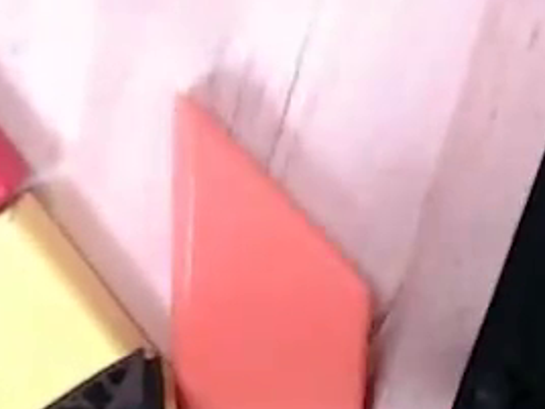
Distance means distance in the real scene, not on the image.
measured distance point (x=15, y=66) to point (x=41, y=308) = 3.2 centimeters.
point (x=371, y=228) z distance from camera = 12.5 centimeters.
direct distance point (x=371, y=228)–point (x=485, y=180) = 1.7 centimeters.
point (x=182, y=90) depth = 11.9 centimeters.
